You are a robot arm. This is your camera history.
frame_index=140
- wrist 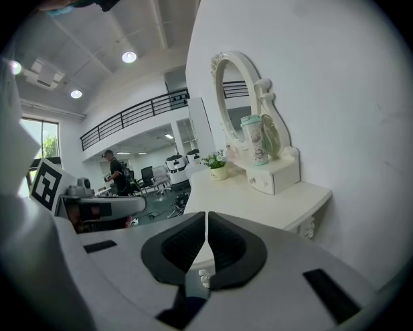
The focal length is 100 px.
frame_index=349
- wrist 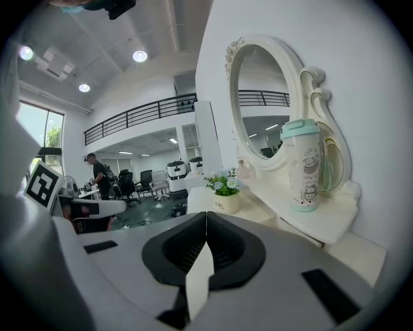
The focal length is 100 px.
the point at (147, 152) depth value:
4373 millimeters.
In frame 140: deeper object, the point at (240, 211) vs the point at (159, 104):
The point at (159, 104).
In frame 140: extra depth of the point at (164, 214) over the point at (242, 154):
1125 millimeters.
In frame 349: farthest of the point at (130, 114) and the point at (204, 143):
The point at (130, 114).
